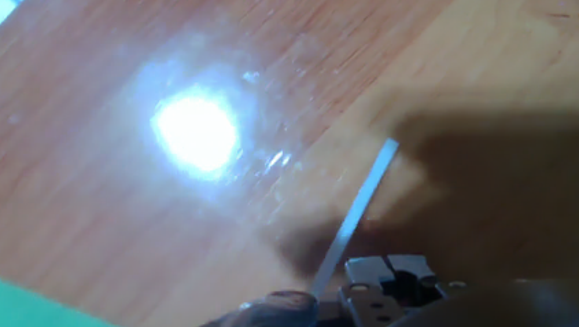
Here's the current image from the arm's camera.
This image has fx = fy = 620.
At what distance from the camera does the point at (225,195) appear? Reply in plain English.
Depth: 33.3 cm.
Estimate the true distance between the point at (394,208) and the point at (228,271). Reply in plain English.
About 9.5 cm, straight-line.
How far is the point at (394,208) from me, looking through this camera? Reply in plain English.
The camera is 33.2 cm from the point at (394,208).
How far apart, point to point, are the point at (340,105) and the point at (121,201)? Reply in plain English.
Roughly 12.8 cm.
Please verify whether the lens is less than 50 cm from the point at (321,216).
yes
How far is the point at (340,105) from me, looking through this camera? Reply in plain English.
That's 32.9 cm.
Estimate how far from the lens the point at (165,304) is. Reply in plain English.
That's 33.6 cm.
